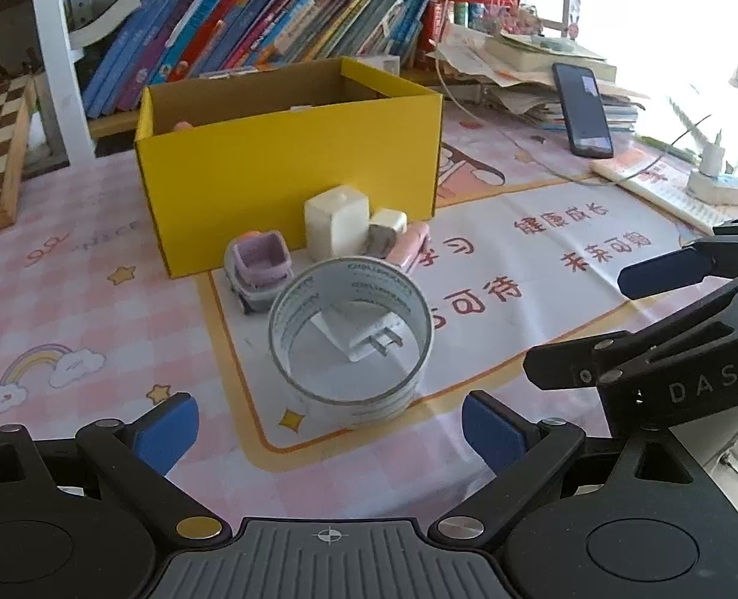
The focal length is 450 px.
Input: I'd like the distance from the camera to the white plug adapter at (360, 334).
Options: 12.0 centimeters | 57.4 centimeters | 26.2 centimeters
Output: 26.2 centimeters
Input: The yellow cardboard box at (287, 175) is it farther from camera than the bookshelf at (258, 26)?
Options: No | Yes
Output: No
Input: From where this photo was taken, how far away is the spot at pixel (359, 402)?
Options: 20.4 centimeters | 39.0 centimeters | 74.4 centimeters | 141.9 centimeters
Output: 20.4 centimeters
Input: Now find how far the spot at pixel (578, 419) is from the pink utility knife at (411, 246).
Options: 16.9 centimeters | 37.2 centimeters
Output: 16.9 centimeters
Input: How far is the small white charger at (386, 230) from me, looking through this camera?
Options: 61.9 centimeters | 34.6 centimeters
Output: 34.6 centimeters
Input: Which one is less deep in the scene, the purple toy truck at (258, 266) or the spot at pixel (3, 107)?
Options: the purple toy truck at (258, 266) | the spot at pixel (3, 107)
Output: the purple toy truck at (258, 266)
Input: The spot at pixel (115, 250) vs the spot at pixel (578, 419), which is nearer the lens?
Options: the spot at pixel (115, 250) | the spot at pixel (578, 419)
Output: the spot at pixel (578, 419)
